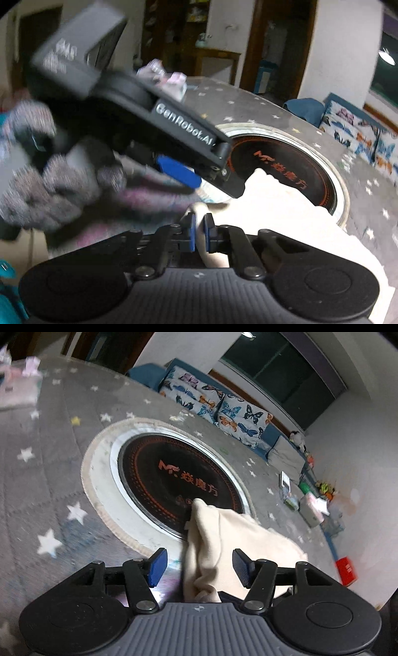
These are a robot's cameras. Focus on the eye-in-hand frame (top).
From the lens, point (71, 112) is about 8.9 cm away.
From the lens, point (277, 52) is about 310.0 cm away.
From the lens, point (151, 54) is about 365.5 cm away.
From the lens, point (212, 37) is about 237.7 cm away.
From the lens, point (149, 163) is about 18.2 cm away.
